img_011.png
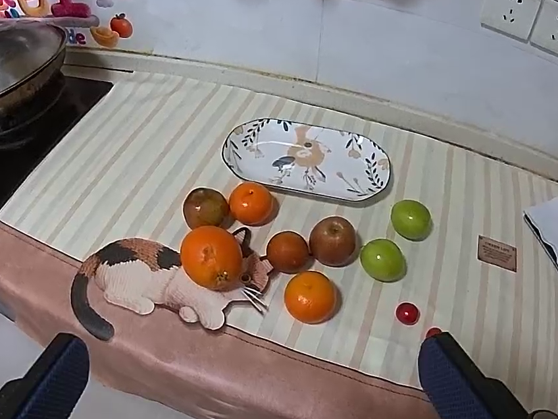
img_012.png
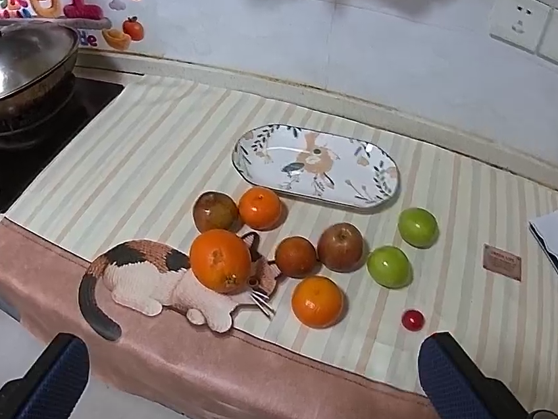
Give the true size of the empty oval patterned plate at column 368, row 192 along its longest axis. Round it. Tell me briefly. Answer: 28 cm or so.
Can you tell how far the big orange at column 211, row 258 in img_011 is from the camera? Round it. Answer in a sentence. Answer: It's roughly 49 cm from the lens.
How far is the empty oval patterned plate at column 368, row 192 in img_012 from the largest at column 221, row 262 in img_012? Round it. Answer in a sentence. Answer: They're about 29 cm apart.
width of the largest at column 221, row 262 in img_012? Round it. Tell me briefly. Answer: 9 cm wide.
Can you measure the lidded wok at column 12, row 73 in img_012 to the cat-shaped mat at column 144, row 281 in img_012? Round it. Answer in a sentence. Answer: They're about 47 cm apart.
